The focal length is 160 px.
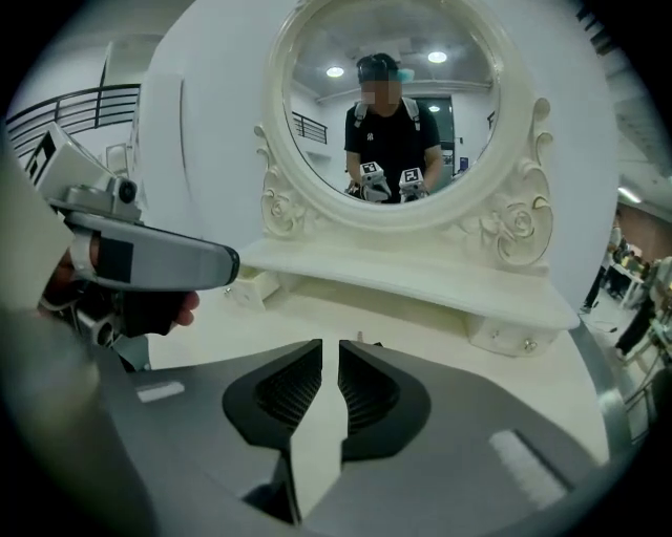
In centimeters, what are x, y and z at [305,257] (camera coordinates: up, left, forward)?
(1.5, 6.0, 32.9)

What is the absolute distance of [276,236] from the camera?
0.441 meters

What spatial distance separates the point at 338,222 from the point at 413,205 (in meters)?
0.156

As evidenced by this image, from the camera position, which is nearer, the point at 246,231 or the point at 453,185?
the point at 453,185

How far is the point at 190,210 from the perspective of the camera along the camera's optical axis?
72.5 centimetres

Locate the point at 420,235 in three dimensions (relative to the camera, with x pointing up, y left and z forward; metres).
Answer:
(0.054, -0.160, 0.269)

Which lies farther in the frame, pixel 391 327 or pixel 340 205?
pixel 340 205

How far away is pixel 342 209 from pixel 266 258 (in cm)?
19.7

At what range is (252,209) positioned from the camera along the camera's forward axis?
505mm

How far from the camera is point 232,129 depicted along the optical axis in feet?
1.308

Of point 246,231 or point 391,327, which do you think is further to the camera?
point 246,231

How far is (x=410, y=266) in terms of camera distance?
0.264m

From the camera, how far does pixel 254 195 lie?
0.475 metres

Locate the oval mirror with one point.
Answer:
(390, 104)

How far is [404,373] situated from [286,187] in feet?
1.353

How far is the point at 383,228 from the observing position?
285mm

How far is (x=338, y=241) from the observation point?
363 millimetres

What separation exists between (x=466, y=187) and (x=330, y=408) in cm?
36.8
